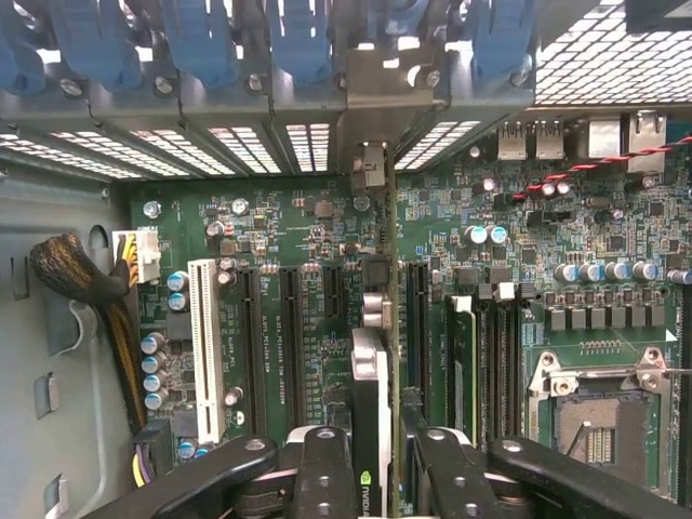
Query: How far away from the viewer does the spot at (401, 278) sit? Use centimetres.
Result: 20.9 centimetres
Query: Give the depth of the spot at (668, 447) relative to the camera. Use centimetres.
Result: 22.2 centimetres
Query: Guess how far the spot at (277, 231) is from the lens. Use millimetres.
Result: 207 millimetres
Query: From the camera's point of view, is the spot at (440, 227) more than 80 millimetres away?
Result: Yes
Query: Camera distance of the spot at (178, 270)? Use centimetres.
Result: 20.5 centimetres
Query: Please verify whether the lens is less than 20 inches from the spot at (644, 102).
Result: Yes
